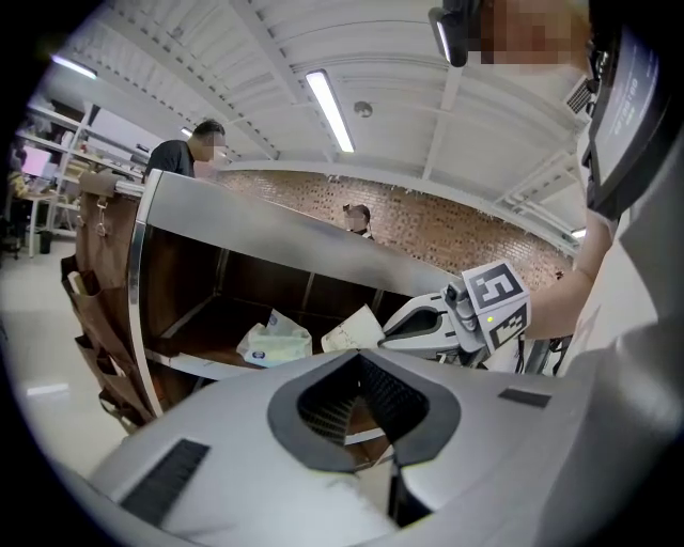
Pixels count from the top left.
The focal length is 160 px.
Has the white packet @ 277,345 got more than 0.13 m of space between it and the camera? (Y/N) Y.
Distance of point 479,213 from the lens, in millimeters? 2005 mm.
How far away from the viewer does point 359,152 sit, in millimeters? 2268 mm.
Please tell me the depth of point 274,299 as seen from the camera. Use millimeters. 615 mm.
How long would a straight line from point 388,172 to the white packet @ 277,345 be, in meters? 2.74 m.
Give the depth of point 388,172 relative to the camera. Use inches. 90 in.
